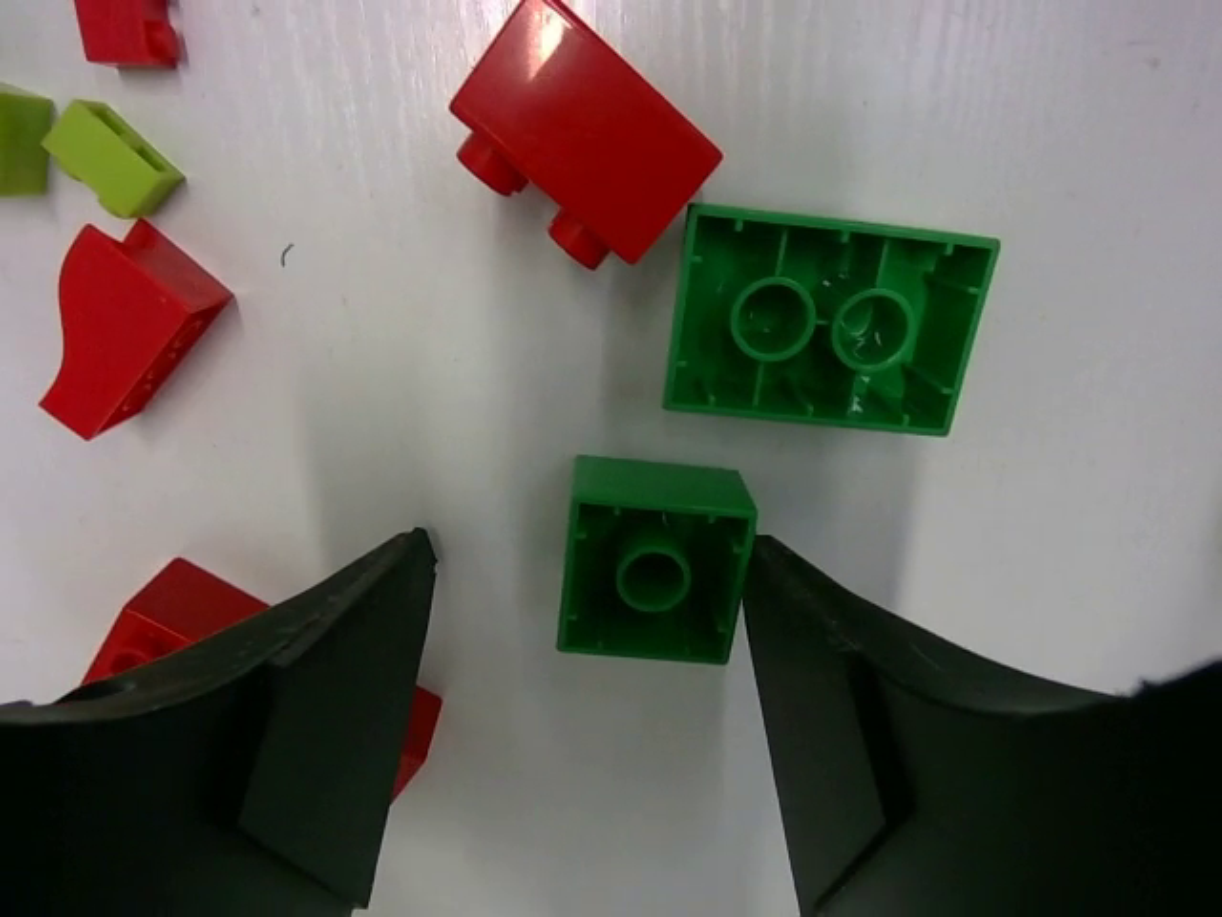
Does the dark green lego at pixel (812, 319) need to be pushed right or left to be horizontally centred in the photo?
left
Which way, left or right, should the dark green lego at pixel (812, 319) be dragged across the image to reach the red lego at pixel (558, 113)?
left
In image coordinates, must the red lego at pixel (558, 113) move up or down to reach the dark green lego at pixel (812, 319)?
down
